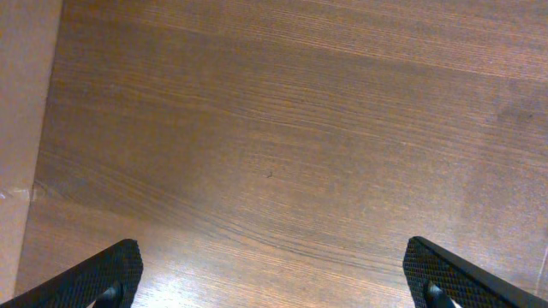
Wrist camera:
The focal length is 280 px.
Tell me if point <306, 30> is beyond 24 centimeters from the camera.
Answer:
yep
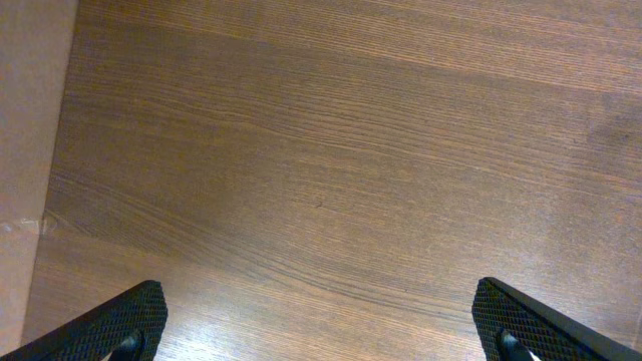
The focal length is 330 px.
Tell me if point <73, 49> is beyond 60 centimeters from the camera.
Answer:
nope
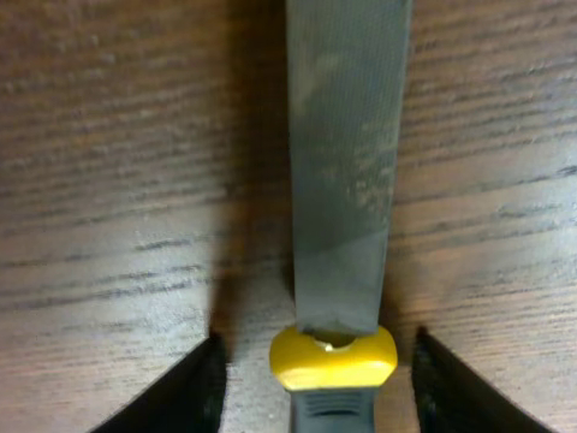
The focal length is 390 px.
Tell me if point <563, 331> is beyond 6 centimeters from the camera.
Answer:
yep
